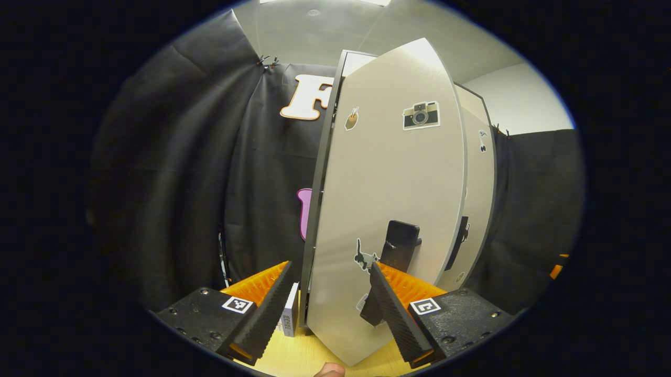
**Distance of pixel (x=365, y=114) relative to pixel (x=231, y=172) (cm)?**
61.1 cm

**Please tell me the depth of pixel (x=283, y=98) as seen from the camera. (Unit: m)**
0.644 m

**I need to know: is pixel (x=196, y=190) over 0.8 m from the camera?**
nope

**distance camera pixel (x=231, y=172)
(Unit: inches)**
23.8 in

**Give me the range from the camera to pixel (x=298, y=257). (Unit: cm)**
68.3 cm

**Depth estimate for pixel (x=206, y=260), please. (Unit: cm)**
45.6 cm

